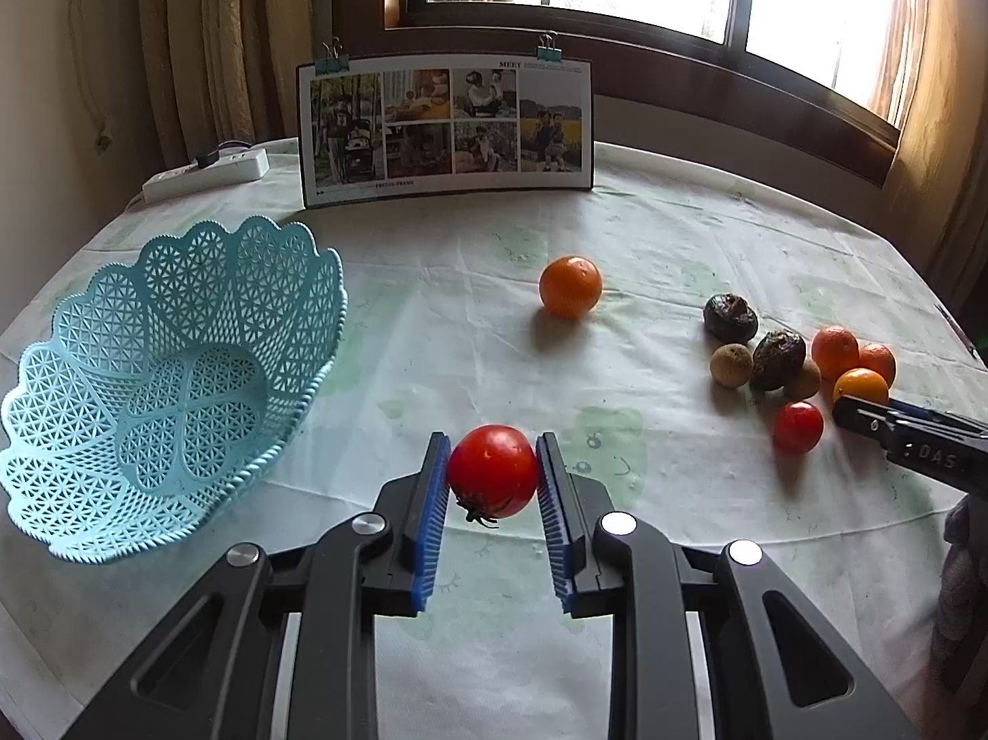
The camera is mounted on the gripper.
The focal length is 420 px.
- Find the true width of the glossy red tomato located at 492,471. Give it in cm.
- 2.5cm
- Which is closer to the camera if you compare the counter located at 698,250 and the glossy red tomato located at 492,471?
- the glossy red tomato
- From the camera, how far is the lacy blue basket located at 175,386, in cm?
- 19.1cm
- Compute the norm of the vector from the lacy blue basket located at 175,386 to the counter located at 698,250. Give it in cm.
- 41.2cm
